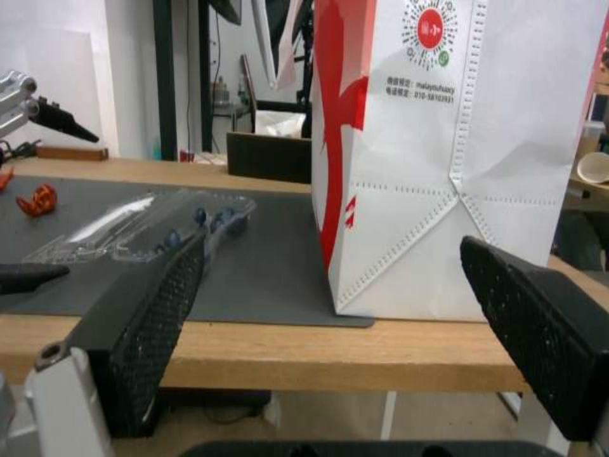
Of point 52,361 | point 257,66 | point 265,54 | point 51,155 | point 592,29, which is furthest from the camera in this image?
point 257,66

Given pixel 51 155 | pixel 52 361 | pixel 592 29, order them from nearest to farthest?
pixel 52 361, pixel 592 29, pixel 51 155

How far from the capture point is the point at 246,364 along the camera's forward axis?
9.30 inches

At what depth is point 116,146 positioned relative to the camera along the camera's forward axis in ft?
2.74

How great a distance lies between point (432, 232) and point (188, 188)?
50.3cm

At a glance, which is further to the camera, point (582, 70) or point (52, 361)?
point (582, 70)

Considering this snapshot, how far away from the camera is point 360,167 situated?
0.831 feet

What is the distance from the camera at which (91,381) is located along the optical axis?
6.4 centimetres

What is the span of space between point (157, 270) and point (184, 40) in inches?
48.42

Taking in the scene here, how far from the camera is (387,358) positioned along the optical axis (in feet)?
0.81

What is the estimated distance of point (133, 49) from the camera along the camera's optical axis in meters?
0.88

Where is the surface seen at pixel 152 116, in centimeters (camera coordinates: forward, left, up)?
(102.3, 51.0, 27.7)

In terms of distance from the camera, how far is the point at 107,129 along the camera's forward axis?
804 mm

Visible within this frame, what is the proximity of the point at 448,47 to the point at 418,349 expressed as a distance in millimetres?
183

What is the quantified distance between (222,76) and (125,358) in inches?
110.29

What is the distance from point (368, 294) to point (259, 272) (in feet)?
0.43

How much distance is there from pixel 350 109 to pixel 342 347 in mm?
147

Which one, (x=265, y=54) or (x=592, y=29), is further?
(x=265, y=54)

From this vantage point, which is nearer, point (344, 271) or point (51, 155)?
point (344, 271)

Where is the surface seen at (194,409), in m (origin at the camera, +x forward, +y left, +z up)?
(1.163, 0.422, -0.521)

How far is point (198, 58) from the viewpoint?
134.1 centimetres

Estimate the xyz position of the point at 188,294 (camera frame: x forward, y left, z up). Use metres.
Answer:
(0.105, 0.040, -0.017)

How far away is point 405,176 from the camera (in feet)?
0.84
